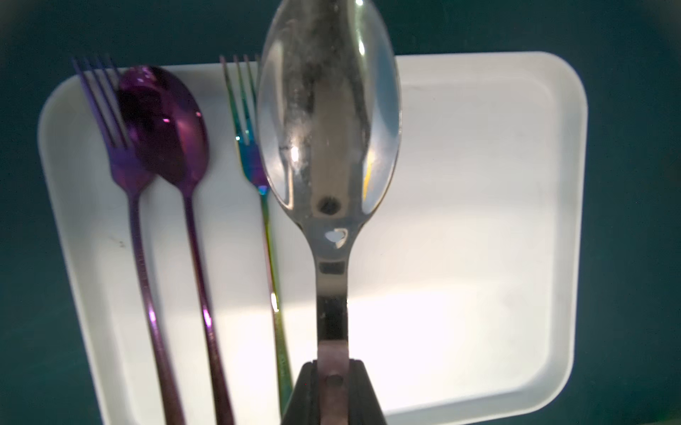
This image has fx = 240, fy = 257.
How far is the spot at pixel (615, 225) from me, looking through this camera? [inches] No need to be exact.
Its depth is about 7 inches.
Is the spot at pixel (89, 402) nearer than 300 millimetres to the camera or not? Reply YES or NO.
YES
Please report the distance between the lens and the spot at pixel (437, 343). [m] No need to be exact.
About 0.17 metres from the camera.
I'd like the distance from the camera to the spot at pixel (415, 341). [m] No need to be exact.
It's about 0.17 metres away.
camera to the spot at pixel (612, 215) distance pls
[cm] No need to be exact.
I'd estimate 17 centimetres.
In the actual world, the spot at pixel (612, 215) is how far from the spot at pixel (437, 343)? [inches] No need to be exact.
I'd say 6 inches.
